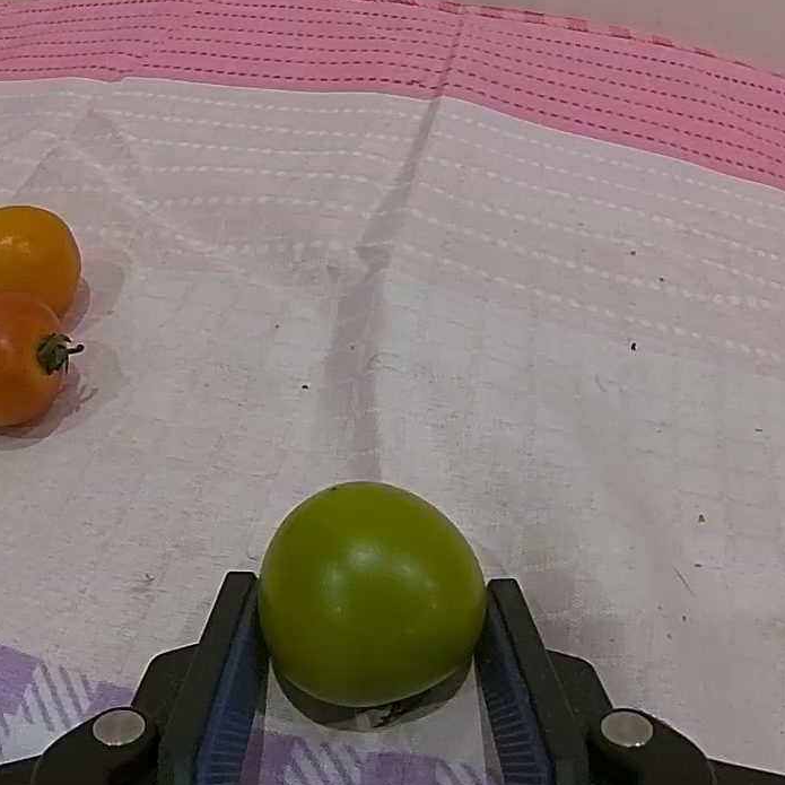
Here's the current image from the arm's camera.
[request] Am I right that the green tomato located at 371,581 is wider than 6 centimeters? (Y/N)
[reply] N.
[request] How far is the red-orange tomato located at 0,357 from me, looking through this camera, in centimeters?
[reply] 13.7 centimeters.
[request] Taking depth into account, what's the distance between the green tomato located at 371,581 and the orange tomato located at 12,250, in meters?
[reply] 0.124 meters.
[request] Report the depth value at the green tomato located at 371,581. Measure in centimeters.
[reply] 10.0 centimeters.
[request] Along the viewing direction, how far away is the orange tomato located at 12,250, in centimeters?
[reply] 15.5 centimeters.
